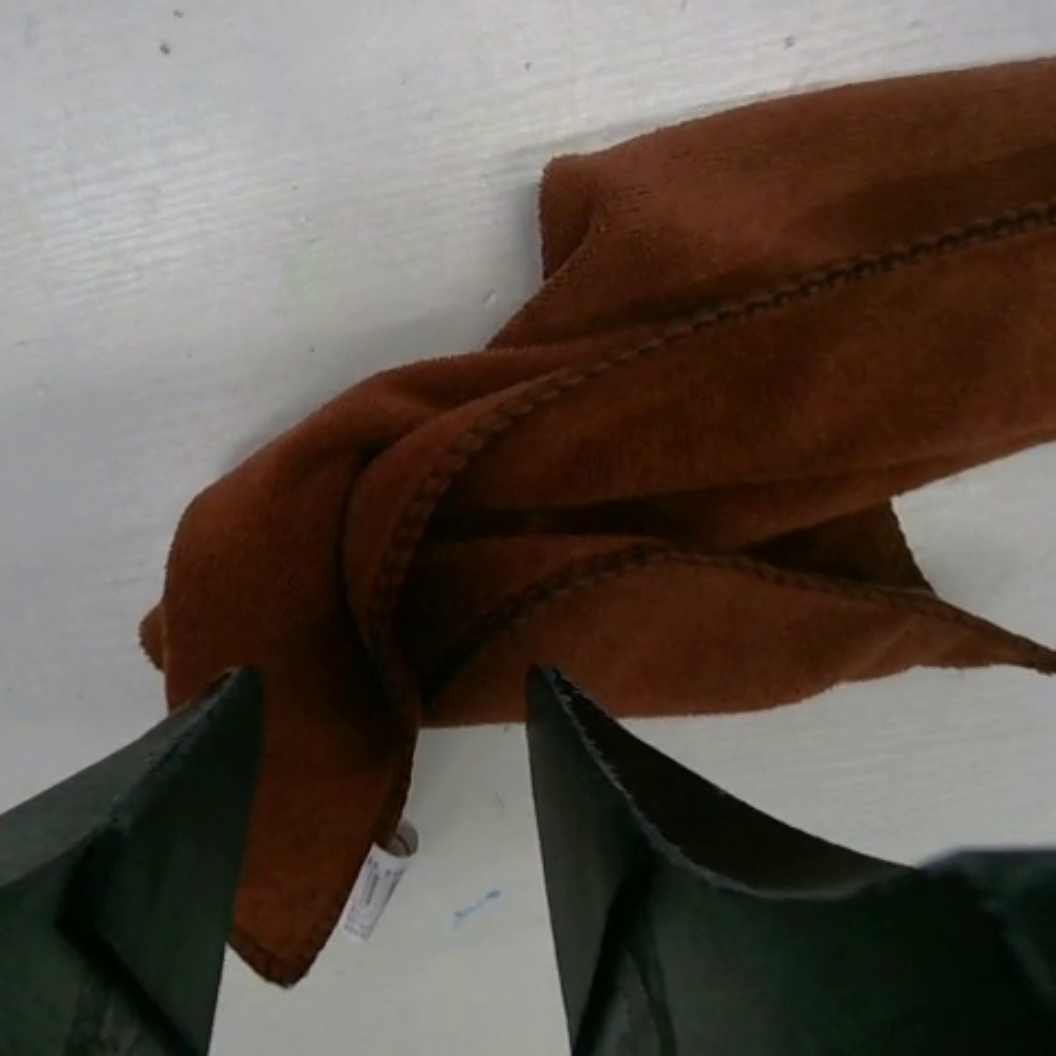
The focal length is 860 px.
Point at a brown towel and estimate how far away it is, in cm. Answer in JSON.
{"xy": [821, 302], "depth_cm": 14.7}
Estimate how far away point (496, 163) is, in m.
0.169
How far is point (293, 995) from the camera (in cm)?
22.8
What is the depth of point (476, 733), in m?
0.205
